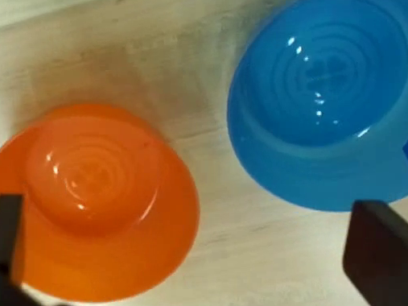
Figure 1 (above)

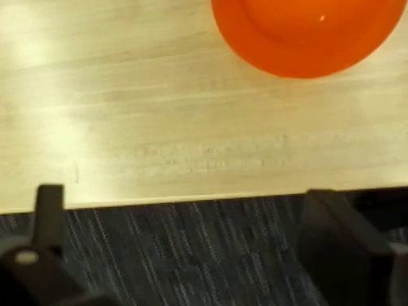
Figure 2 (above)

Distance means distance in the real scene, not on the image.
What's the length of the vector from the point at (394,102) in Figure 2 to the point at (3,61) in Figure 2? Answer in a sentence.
The distance is about 30.9 cm.
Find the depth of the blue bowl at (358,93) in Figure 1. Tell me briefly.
Roughly 35.0 cm.
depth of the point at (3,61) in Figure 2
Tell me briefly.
Depth: 48.3 cm.
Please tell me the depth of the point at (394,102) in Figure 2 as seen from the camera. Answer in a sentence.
That's 47.3 cm.
